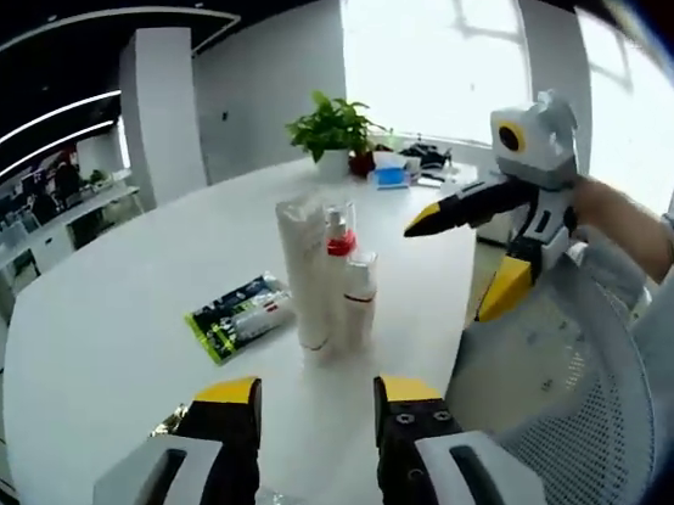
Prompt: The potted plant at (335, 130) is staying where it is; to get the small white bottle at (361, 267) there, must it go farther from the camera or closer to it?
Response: farther

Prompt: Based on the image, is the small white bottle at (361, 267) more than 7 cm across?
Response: no

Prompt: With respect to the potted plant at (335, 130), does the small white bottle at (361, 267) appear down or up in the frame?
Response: down

